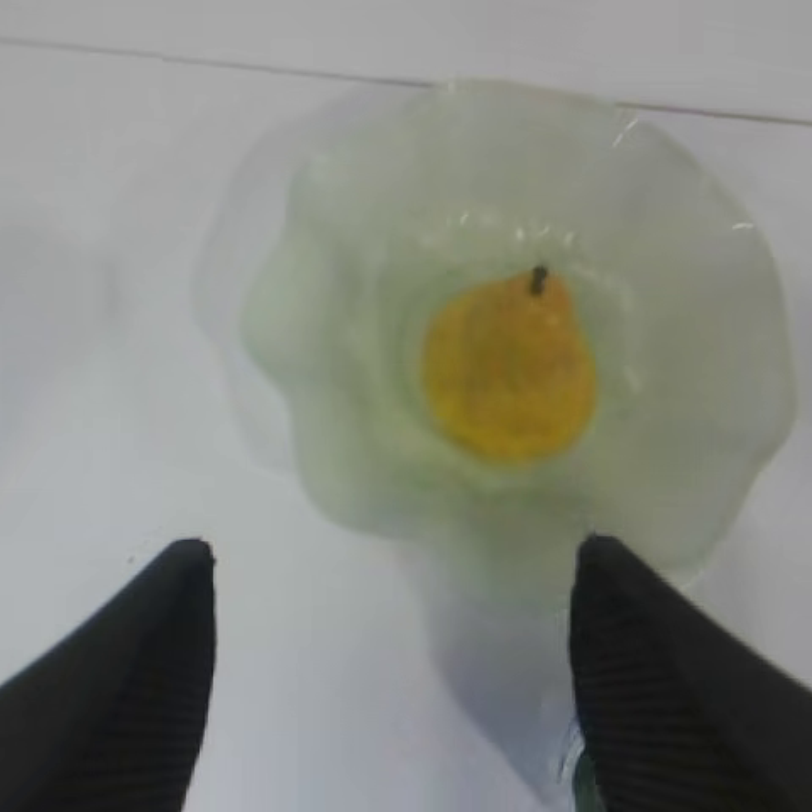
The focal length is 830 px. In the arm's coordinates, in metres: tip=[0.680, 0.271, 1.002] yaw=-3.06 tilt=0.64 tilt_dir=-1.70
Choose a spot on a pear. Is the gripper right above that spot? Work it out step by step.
Pear: at (508, 367)
Where the gripper would land: (300, 594)
Error right in the image ≈ 0.067 m
Error up in the image ≈ 0.079 m
Image right, in the arm's axes = (cos(yaw), sin(yaw)) = (cos(-3.06), sin(-3.06)) = (-0.997, -0.082)
Image up, in the arm's axes = (-sin(yaw), cos(yaw)) = (0.082, -0.997)
Move = error right × image right + error up × image up = 0.067 × (-0.997, -0.082) + 0.079 × (0.082, -0.997) = (-0.060, -0.084) m
New position = tip + move = (0.680, 0.271) + (-0.060, -0.084) = (0.620, 0.187) m
Distance to move = √((-0.060)² + (-0.084)²) = 0.103 m
Lined up (within 0.02 m)? 0.103 ≥ 0.02, so no
